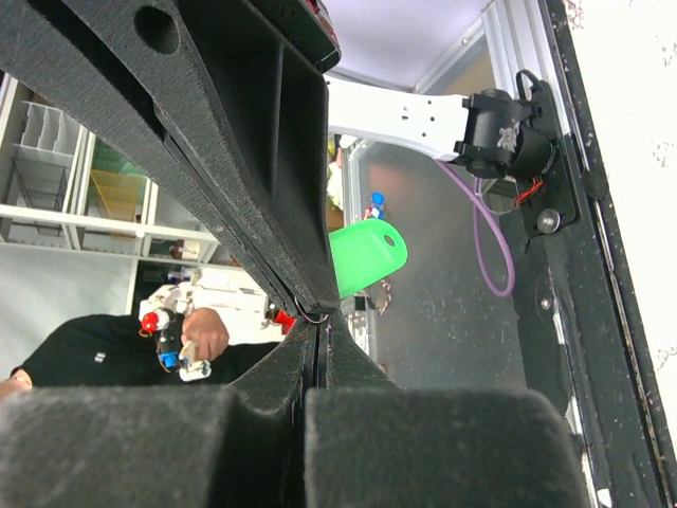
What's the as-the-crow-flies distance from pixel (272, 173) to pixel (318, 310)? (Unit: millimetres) 41 millimetres
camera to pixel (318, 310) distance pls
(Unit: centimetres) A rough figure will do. 12 centimetres
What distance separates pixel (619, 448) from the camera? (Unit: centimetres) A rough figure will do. 41 centimetres
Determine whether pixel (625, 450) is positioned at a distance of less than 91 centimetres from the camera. yes
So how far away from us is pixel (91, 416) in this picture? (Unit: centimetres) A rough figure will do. 3 centimetres
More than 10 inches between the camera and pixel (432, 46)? yes
